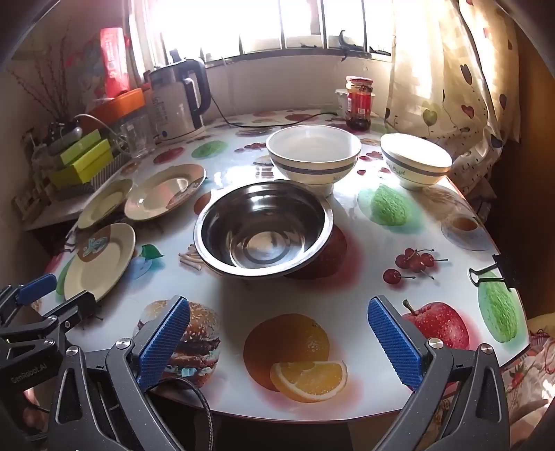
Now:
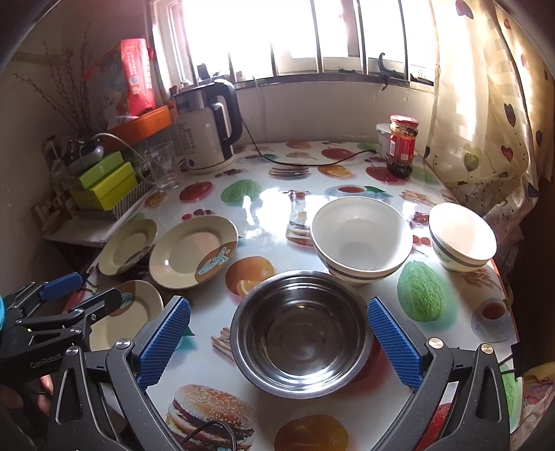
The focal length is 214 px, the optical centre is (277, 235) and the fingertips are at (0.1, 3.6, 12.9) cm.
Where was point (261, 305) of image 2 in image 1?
[224, 210]
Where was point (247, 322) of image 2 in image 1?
[211, 222]
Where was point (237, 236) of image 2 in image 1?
[205, 174]
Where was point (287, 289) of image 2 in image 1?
[249, 196]
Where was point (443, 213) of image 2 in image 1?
[396, 139]
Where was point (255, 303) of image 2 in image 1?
[218, 207]
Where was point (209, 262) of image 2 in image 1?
[179, 195]
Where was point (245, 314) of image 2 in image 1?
[209, 216]
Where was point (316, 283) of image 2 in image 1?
[277, 188]
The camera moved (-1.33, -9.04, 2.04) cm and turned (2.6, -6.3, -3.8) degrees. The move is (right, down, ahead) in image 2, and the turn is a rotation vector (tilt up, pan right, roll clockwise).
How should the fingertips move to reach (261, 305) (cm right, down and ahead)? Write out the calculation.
In image 1: (224, 210)
Lens distortion: small
Without the rotation = (224, 210) rotated by (-2.6, 6.3, 3.8) degrees = (250, 218)
Disparity in y = 218 - 305 = -87 px
Pixels from centre = 218 - 235 = -17 px
Depth = (focal length * move down - pixels from centre * move ahead) / disparity = (214 * (-9.04) - (-17) * 2.04) / (-87) = (-1934.56 - (-34.68)) / (-87) = -1899.88 / (-87) = 21.8 cm
Right of the camera: about -1.7 cm
Down from the camera: about 7.4 cm
Offset = (right, down, depth) - fingertips = (-1.7, 7.4, 21.8) - (0.1, 3.6, 12.9) = (-1.8, 3.8, 8.9) cm
Between the fingers? no
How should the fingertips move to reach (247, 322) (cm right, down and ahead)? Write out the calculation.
In image 1: (211, 222)
Lens distortion: small
Without the rotation = (211, 222) rotated by (-2.6, 6.3, 3.8) degrees = (237, 228)
Disparity in y = 228 - 322 = -94 px
Pixels from centre = 228 - 235 = -7 px
Depth = (focal length * move down - pixels from centre * move ahead) / disparity = (214 * (-9.04) - (-7) * 2.04) / (-94) = (-1934.56 - (-14.28)) / (-94) = -1920.28 / (-94) = 20.4 cm
Right of the camera: about -3.0 cm
Down from the camera: about 8.8 cm
Offset = (right, down, depth) - fingertips = (-3.0, 8.8, 20.4) - (0.1, 3.6, 12.9) = (-3.1, 5.2, 7.5) cm
Between the fingers? no
